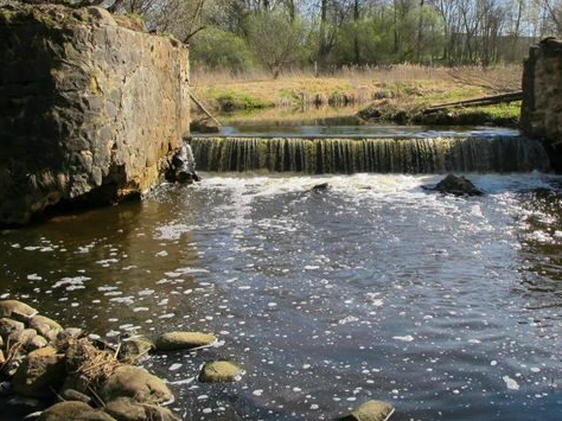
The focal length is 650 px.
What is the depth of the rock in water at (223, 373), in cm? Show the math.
Edge pixels: (198, 374), (242, 371)
Real size ≈ 27.5 cm
Size in the image = √((242 − 198)² + (374 − 371)²) = 44 px
Distance = focal length × real size ÷ size in the image = 650 × 27.5 ÷ 44 = 406.2 cm
